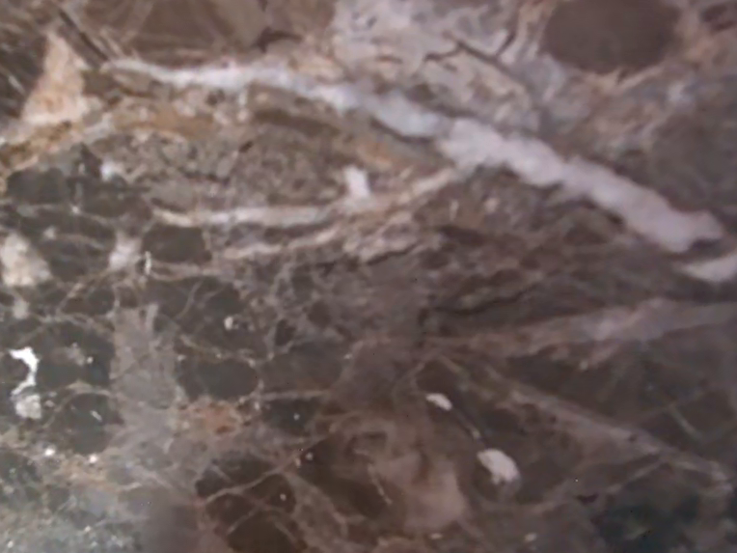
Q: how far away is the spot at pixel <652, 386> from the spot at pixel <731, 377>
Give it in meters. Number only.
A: 0.010
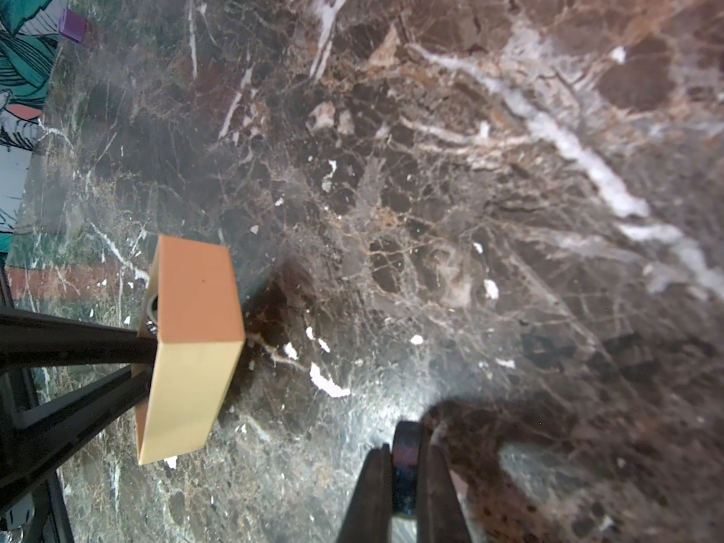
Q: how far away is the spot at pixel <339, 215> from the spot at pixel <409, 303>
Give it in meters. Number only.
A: 0.046
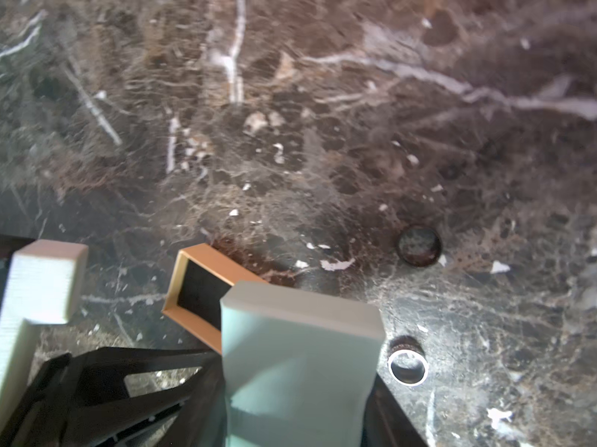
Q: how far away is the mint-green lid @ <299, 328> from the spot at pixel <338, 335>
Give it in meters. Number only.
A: 0.012
